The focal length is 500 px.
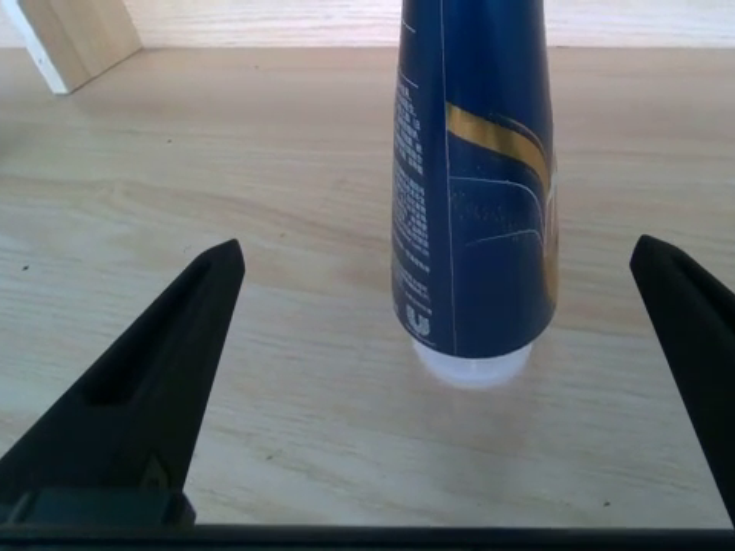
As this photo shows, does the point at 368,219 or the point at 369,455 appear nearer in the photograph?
the point at 369,455

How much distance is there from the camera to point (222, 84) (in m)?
0.42

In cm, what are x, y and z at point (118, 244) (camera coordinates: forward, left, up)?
(28.3, 13.4, 1.7)

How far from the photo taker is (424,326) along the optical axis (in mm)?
150

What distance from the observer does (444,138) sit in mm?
107

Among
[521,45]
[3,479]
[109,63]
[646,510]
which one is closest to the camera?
[3,479]

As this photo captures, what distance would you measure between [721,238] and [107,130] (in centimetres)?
40.5

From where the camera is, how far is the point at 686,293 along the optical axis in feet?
0.31

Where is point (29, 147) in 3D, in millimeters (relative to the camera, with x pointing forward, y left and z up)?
(389, 248, 94)

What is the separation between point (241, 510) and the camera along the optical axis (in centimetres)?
16.5

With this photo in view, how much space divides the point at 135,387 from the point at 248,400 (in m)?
0.12

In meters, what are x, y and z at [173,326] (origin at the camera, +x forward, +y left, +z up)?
(0.093, 0.034, -0.009)

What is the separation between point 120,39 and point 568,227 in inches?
18.65

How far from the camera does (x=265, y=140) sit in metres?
0.34

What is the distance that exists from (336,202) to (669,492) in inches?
7.90

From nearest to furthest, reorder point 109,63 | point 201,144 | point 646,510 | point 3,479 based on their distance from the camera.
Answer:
point 3,479 → point 646,510 → point 201,144 → point 109,63

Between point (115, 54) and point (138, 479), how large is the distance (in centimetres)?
52.9

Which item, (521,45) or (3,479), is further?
(521,45)

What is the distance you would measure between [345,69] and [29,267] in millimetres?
259

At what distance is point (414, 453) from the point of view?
0.17 meters

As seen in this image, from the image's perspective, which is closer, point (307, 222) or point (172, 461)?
point (172, 461)

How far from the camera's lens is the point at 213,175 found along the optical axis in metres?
0.32

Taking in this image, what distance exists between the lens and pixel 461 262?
127mm
